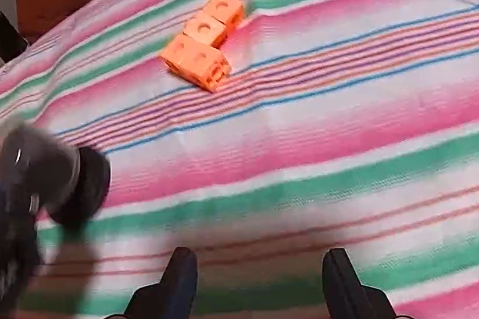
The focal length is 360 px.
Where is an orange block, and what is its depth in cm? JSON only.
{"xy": [200, 64], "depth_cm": 19.8}
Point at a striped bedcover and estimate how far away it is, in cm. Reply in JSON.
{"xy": [475, 90], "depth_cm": 14.9}
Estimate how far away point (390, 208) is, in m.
0.143
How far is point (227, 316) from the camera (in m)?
0.147
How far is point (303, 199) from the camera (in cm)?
16.0
